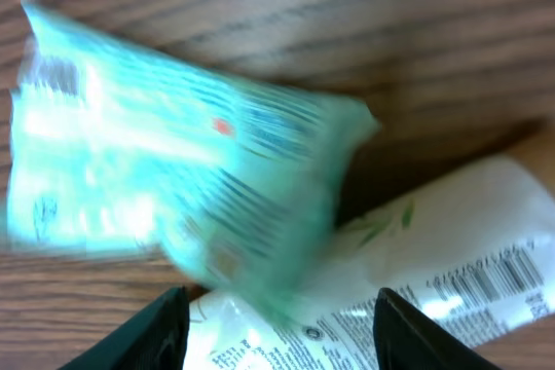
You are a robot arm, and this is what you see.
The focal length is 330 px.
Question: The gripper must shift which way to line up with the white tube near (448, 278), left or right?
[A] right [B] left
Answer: A

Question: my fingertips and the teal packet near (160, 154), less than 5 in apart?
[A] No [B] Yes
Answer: B

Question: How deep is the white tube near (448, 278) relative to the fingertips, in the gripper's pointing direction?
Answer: 0.3 in.

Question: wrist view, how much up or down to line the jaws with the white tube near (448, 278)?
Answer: Up: 0.1 in.

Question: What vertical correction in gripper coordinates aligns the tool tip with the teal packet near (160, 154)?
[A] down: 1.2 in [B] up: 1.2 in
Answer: B

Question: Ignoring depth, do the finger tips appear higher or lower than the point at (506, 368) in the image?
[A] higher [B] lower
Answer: A

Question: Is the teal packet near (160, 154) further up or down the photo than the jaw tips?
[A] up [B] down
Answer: A

